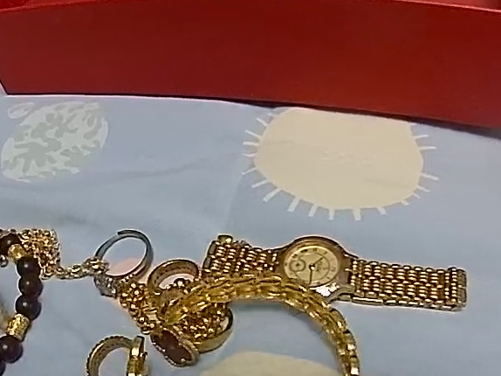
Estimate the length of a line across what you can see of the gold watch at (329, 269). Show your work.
Actual size ≈ 8.1 cm
Endpoints: (211, 244), (466, 298)
Size in the image = √((466 - 211)² + (298 - 244)²) = 261 px
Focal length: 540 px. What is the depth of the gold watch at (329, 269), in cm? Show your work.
Depth = focal length · actual size / size in the image = 540 · 8.1 / 261 = 16.8 cm
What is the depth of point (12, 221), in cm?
19.1
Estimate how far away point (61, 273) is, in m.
0.173
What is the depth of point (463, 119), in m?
0.183
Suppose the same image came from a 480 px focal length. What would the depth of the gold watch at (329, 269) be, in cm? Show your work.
Depth = focal length · actual size / size in the image = 480 · 8.1 / 261 = 14.9 cm
